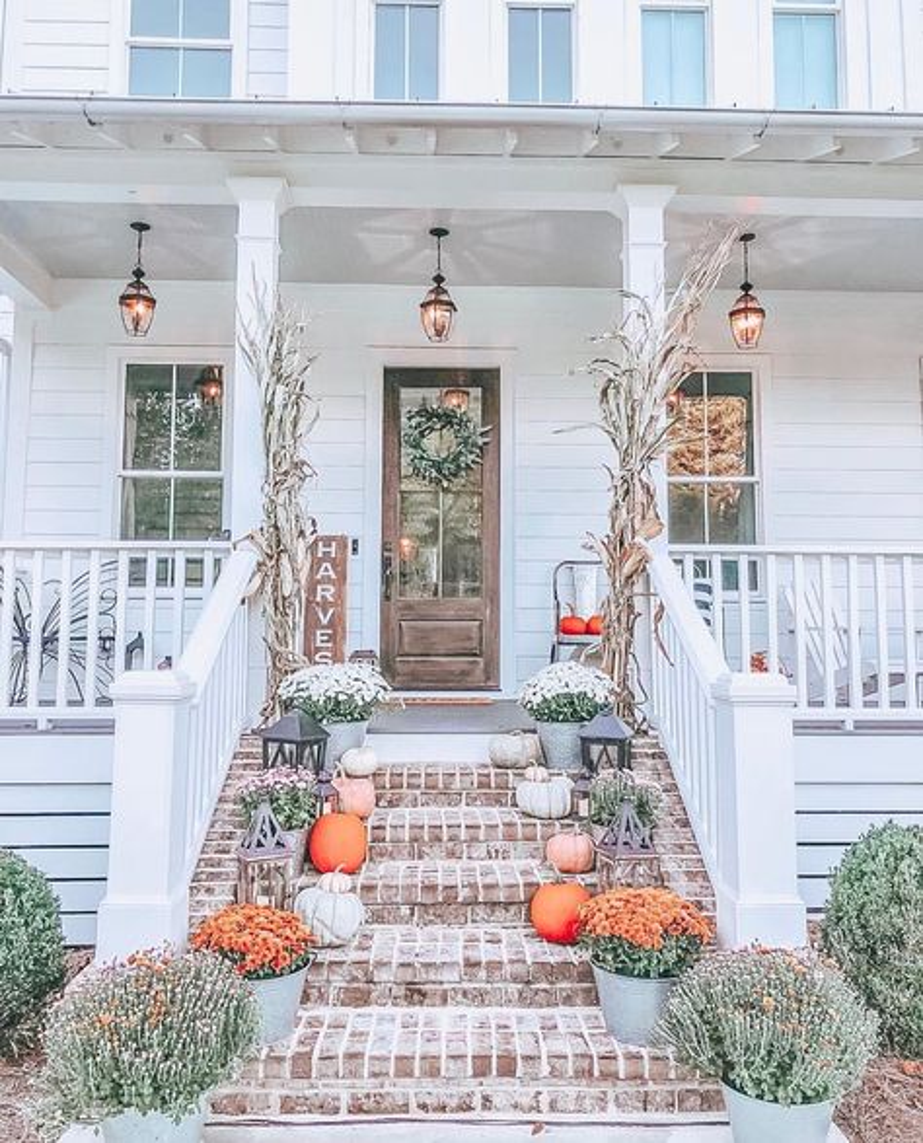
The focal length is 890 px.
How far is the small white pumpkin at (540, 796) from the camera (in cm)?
365.3
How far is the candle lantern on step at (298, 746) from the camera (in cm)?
364.8
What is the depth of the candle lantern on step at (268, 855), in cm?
305.5
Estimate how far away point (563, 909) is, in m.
3.055
